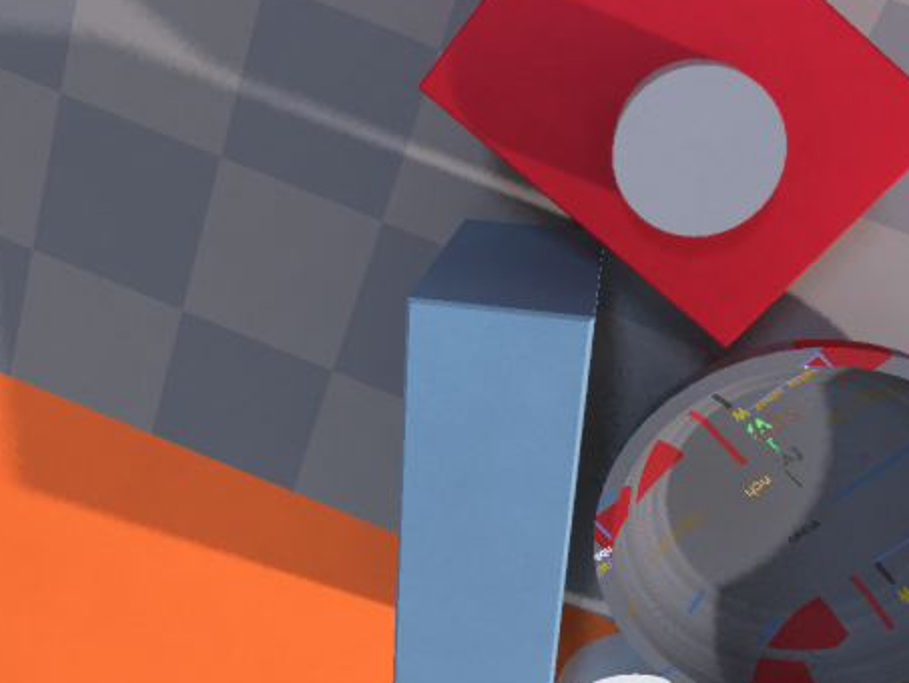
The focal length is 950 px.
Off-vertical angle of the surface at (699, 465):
90°
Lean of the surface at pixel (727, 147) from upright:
90°
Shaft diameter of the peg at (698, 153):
2.6 cm
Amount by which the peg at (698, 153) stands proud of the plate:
1.5 cm
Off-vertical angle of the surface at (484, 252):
0°
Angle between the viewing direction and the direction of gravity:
22°
